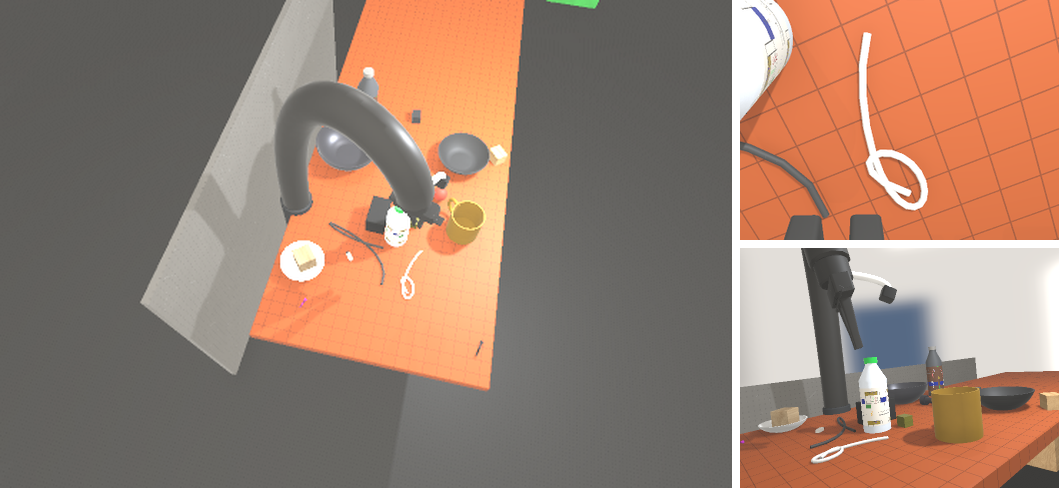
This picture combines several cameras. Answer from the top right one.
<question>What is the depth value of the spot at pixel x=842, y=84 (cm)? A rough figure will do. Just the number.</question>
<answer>27</answer>
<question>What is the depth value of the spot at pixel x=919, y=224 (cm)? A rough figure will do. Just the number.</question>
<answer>32</answer>
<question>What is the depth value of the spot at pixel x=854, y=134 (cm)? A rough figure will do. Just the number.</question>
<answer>28</answer>
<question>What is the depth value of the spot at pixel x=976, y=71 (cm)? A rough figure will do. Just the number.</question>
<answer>28</answer>
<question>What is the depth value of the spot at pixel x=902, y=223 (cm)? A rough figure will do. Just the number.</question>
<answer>31</answer>
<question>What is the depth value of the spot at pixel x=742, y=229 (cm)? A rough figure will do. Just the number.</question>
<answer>30</answer>
